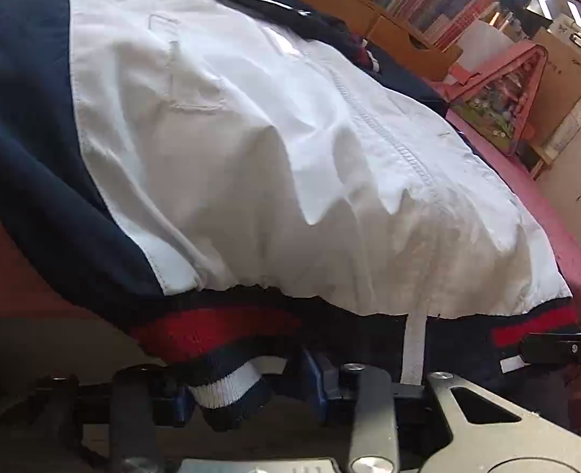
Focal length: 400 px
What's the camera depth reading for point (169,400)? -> 83 mm
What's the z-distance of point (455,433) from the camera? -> 67 mm
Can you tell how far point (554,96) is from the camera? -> 727 mm
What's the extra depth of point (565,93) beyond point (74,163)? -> 622 mm
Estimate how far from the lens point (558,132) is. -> 731 mm
